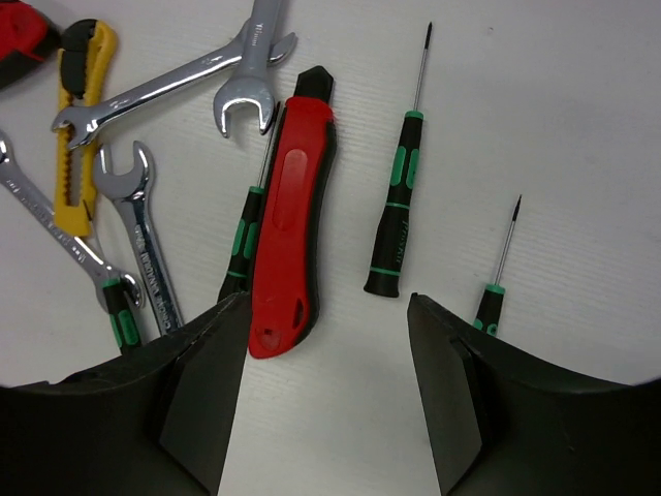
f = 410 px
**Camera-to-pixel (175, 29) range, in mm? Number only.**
236

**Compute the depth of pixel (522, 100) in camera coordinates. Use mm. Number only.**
210

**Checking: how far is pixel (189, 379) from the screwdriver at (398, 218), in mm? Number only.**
145

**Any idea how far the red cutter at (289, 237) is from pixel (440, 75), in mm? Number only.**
117

